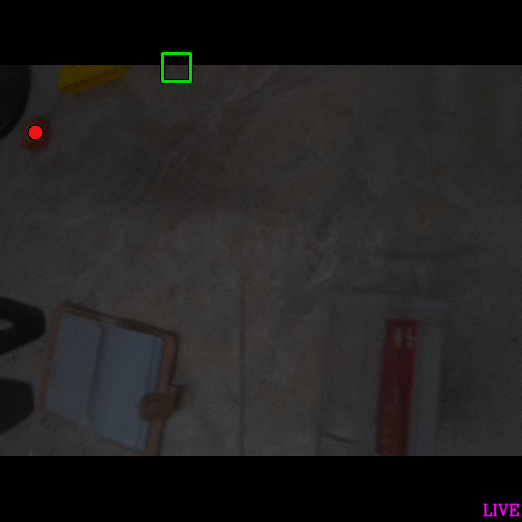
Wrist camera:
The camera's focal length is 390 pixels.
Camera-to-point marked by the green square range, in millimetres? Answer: Around 413mm
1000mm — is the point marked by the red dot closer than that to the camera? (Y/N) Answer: Y
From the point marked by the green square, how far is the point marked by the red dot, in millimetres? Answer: Around 203mm
